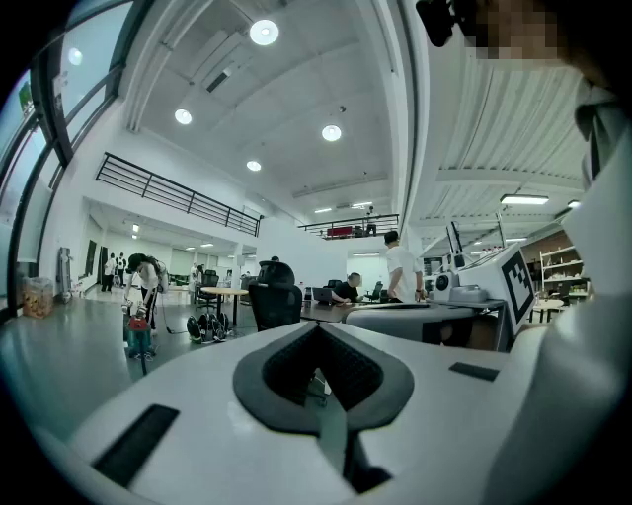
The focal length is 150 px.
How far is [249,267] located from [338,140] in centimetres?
681.5

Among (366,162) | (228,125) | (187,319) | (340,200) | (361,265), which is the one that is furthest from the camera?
(340,200)

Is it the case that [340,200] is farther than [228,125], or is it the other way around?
[340,200]

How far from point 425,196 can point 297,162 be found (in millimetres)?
5409

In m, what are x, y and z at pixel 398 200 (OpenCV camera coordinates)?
(3.970, -2.337, 6.412)

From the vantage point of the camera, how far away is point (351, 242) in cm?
624.5

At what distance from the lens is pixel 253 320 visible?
339.0cm

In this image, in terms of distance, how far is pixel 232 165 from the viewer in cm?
528.3

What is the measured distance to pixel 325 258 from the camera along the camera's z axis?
4991 mm

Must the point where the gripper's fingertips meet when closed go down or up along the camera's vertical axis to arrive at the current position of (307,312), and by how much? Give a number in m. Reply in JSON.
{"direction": "down", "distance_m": 0.677}

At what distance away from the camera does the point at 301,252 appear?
5348 millimetres

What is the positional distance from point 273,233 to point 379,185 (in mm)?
5776

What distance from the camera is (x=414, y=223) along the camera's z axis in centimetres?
309.8

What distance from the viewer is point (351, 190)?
7.650 meters

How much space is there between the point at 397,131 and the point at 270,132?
4.074 meters

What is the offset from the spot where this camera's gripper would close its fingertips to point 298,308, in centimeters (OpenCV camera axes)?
(-11.5, 32.5, 80.6)

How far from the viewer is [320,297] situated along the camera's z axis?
233.7 centimetres

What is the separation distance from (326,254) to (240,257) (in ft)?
10.650

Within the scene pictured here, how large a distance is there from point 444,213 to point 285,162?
597.2 cm

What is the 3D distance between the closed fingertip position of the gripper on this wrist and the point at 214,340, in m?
2.753

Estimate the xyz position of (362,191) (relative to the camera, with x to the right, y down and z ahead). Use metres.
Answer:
(2.584, -3.145, 7.615)

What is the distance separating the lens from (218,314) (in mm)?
2531

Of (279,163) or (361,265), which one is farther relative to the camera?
(361,265)

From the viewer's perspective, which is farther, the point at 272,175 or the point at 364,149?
the point at 272,175

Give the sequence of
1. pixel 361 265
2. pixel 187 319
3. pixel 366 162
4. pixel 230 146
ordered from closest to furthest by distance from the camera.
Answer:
pixel 187 319 < pixel 230 146 < pixel 366 162 < pixel 361 265

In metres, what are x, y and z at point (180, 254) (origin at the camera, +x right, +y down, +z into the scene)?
(-7.564, 0.312, 6.663)

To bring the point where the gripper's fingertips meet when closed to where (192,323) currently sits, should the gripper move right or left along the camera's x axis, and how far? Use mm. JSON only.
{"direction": "left", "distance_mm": 1828}
